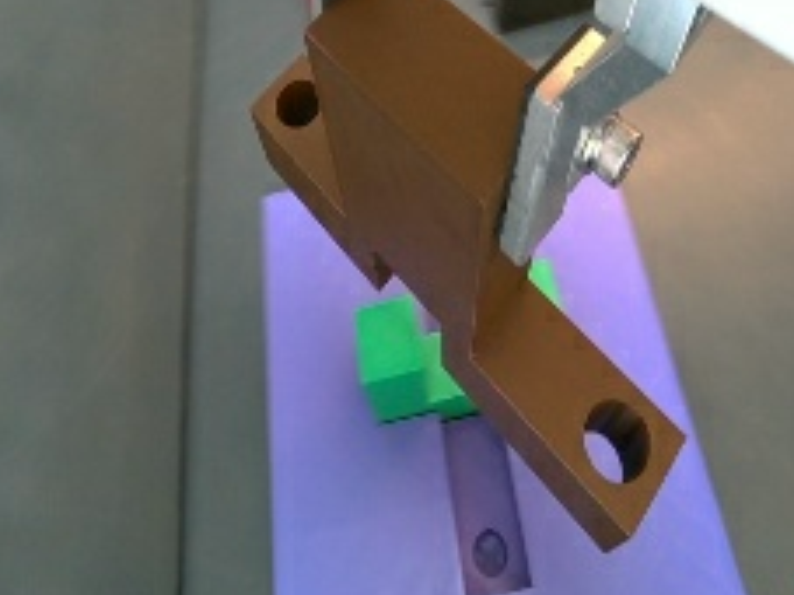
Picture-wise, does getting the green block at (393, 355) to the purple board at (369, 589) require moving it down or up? down
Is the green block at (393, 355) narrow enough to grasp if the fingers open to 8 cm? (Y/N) Y
